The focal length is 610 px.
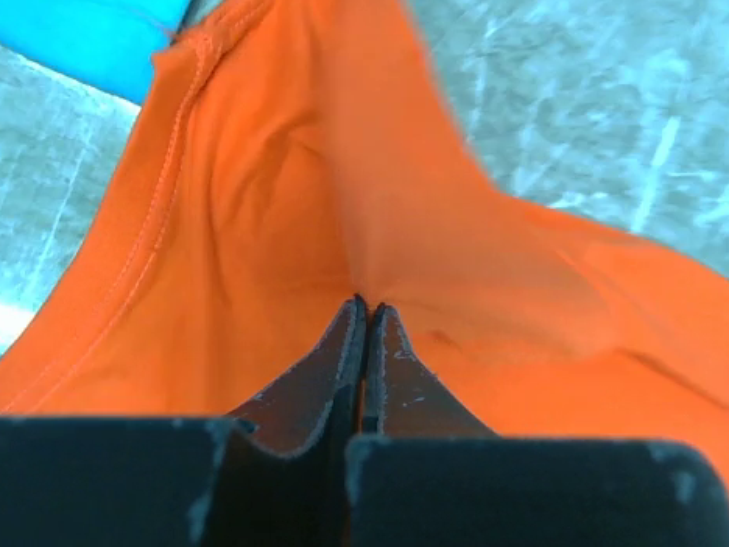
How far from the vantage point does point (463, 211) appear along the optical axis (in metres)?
0.30

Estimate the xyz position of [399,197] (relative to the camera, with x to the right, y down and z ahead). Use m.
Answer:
(0.017, -0.037, 0.292)

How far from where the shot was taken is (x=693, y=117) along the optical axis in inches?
13.77

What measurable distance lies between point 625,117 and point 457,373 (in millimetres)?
174

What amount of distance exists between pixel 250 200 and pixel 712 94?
282mm

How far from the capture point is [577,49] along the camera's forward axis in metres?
0.32

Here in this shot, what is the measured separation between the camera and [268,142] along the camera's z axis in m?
0.28

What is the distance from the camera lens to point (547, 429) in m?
0.35

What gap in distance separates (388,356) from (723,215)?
348 millimetres

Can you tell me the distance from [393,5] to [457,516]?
291 mm

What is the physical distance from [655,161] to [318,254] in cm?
20.8

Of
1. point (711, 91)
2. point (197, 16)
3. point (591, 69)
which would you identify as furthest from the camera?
point (711, 91)

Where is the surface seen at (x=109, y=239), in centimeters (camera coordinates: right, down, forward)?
(-11.1, -1.5, 27.1)

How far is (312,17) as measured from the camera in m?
0.27

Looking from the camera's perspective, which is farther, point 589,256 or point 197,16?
point 589,256

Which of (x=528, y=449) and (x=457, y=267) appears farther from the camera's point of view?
(x=457, y=267)

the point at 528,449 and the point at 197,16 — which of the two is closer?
the point at 528,449

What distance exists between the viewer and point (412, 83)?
0.951ft

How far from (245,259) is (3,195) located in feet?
0.34

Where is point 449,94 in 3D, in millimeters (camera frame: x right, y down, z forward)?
(44, -92, 306)

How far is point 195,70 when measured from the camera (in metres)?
0.26

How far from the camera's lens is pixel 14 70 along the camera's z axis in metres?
0.25

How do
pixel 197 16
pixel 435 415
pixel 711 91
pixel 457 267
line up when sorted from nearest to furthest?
pixel 435 415 → pixel 197 16 → pixel 457 267 → pixel 711 91
